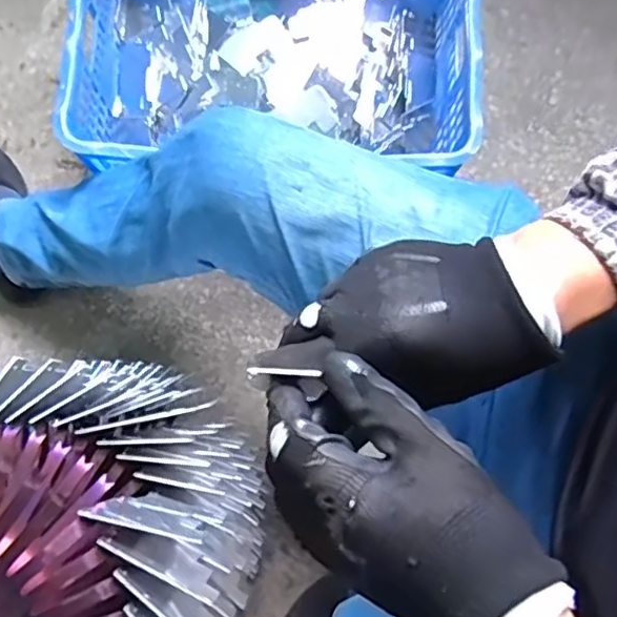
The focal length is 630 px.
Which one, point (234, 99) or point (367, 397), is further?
point (234, 99)

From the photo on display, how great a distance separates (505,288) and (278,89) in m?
0.565

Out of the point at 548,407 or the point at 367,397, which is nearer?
the point at 367,397

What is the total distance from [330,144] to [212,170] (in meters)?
0.101

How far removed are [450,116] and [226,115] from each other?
350 millimetres

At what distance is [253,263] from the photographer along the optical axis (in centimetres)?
55.9

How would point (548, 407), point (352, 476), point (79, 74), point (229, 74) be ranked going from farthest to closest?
1. point (229, 74)
2. point (79, 74)
3. point (548, 407)
4. point (352, 476)

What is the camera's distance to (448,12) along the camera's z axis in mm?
787

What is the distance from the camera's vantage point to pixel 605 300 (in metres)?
0.352

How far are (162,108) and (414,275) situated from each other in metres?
0.580

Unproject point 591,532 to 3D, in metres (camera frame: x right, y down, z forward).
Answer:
(0.167, 0.132, 0.402)

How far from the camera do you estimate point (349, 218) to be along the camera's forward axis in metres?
0.509

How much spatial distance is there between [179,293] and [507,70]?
1.938 feet

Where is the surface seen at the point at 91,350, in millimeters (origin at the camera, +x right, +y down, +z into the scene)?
(-303, 58, 874)

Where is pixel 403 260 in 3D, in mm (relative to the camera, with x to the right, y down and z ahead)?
(53, -28, 361)

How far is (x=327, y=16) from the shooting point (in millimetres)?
820

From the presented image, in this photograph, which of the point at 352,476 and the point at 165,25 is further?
the point at 165,25

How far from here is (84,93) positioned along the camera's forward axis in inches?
28.11

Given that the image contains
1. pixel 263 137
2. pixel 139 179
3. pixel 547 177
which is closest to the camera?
pixel 263 137

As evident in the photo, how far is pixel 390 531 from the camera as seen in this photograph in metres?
0.296

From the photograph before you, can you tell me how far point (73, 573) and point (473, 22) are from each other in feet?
2.148

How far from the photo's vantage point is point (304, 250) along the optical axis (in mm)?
523

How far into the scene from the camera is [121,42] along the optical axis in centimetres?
80.8
